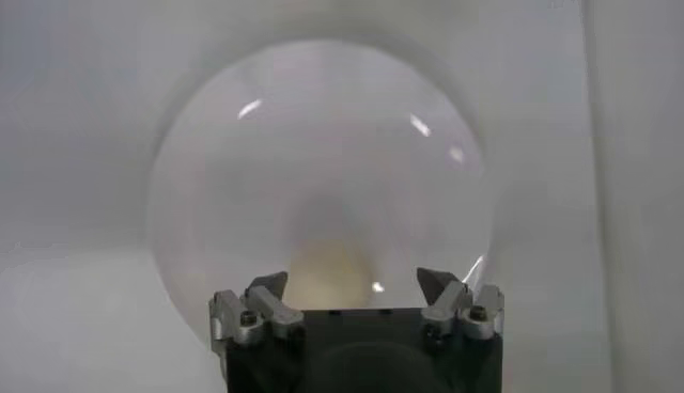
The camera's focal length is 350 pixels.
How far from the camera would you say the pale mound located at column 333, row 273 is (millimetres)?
338mm
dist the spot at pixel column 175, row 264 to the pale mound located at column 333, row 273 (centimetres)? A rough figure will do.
14cm
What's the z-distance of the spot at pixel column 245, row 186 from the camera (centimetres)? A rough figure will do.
34cm
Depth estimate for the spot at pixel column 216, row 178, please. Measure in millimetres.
331mm
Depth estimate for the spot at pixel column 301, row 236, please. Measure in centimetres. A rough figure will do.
34cm
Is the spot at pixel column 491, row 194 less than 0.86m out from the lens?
yep
